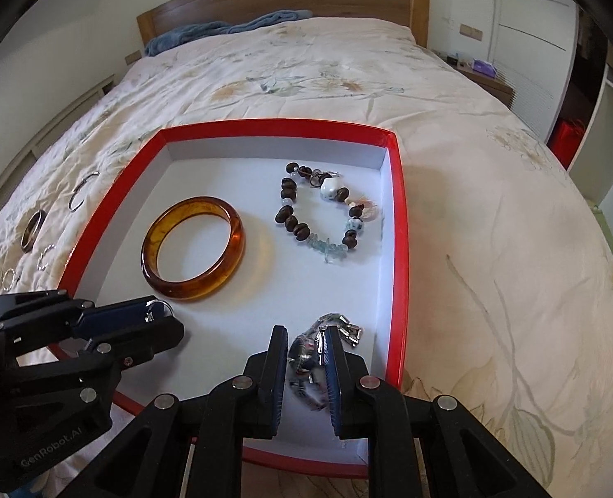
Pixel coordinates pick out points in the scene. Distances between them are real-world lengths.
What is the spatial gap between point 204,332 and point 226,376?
1.13 inches

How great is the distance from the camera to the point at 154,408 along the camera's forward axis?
0.056 meters

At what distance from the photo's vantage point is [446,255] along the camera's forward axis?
13.4 centimetres

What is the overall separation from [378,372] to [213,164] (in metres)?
0.204

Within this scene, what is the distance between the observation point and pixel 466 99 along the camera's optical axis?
30.4 centimetres

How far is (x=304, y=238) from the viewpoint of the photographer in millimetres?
156

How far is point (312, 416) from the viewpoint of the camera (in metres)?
0.102

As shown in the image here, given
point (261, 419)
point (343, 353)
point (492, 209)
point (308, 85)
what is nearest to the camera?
point (261, 419)

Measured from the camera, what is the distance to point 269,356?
9.2cm

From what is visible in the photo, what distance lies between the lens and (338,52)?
53.7cm

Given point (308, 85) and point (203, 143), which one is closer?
point (203, 143)

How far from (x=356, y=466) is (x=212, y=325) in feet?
0.340

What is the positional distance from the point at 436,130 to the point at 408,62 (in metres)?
0.481

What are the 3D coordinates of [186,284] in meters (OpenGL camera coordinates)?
(-0.069, -0.019, -0.133)

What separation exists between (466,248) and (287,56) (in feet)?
2.165

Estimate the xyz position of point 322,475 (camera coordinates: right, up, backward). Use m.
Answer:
(0.006, -0.082, -0.065)

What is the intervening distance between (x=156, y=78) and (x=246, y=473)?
1086mm

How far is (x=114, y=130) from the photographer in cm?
35.4

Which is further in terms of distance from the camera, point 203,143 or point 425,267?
point 203,143

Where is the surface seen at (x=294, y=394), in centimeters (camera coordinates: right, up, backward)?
(-0.6, -7.0, -10.8)

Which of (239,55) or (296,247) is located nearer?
(296,247)

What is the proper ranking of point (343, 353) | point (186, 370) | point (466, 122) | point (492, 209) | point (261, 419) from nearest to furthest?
1. point (261, 419)
2. point (343, 353)
3. point (186, 370)
4. point (492, 209)
5. point (466, 122)

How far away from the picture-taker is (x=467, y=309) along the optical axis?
0.378 feet
